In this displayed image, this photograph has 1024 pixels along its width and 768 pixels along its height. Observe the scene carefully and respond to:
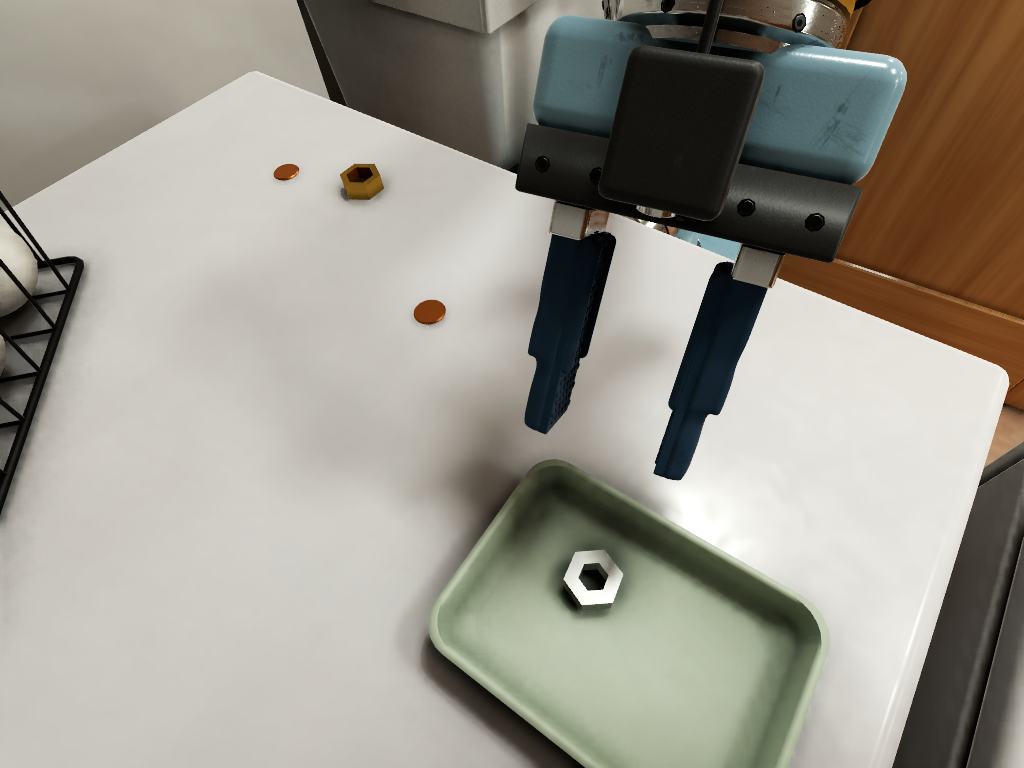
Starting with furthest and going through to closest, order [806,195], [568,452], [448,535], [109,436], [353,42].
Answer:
[353,42] > [109,436] > [568,452] > [448,535] > [806,195]

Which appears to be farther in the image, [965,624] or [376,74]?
[376,74]

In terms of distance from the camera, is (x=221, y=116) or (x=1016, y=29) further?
(x=1016, y=29)

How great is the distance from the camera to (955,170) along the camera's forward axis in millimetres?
1026

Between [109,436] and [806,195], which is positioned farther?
[109,436]

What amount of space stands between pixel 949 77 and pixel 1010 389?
0.750 m

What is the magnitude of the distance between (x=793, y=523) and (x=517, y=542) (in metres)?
0.134

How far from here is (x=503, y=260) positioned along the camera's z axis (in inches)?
14.95

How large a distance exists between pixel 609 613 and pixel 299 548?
6.03 inches

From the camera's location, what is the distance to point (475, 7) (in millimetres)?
823

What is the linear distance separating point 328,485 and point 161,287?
0.697 feet

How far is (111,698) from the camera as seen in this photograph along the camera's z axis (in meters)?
0.242

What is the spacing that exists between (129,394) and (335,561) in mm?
179

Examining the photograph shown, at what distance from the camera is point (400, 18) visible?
940 mm

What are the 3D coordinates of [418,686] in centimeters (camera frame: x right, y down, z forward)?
(-4.0, 13.0, 23.7)

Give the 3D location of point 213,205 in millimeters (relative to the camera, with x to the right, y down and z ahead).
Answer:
(-235, -140, 434)

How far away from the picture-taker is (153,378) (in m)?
0.341

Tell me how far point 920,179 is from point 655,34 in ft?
4.026

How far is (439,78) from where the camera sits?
99.0cm

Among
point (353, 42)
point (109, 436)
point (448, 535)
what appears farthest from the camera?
point (353, 42)

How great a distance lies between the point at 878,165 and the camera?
3.580 ft

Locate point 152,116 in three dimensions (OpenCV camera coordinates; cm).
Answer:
(-46.5, -34.6, 71.4)

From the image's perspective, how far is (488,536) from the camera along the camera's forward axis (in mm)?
247
